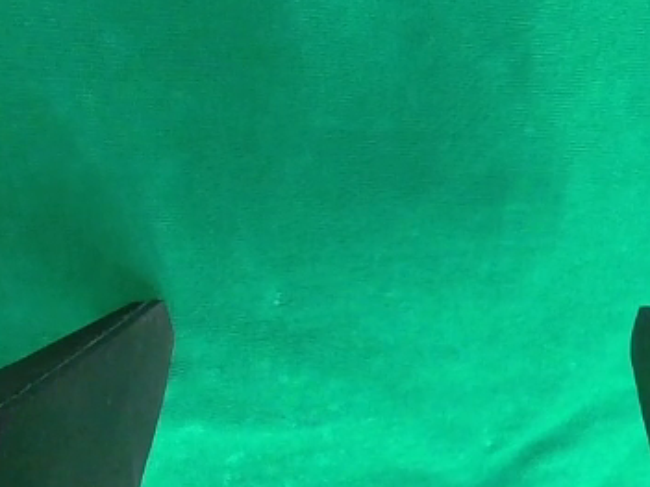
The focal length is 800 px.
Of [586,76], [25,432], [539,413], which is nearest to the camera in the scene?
[25,432]

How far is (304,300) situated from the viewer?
0.168m

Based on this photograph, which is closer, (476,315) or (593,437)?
(476,315)

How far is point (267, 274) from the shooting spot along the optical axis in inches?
6.38

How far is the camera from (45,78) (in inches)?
5.13

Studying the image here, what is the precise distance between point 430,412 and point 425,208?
0.195 ft

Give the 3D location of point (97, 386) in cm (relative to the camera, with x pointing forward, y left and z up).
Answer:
(12.0, 3.2, -2.0)

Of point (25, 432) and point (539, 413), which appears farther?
point (539, 413)

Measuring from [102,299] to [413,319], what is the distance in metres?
0.066

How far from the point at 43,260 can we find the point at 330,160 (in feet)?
0.177

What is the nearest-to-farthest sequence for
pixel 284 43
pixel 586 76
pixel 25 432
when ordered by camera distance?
pixel 25 432, pixel 284 43, pixel 586 76

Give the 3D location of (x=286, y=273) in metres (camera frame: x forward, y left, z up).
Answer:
(0.163, 0.007, -0.006)

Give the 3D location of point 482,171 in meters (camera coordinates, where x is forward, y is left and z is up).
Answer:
(0.163, -0.033, 0.015)

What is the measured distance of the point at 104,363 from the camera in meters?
0.122

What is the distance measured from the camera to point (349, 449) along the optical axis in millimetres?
196

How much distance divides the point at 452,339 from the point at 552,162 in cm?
4.8

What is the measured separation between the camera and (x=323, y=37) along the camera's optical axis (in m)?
0.139

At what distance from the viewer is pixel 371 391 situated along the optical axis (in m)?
0.188

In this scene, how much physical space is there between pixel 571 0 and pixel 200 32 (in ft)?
0.229

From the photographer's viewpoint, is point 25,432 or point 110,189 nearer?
point 25,432

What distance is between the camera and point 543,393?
207mm

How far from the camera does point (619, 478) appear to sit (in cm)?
23.9
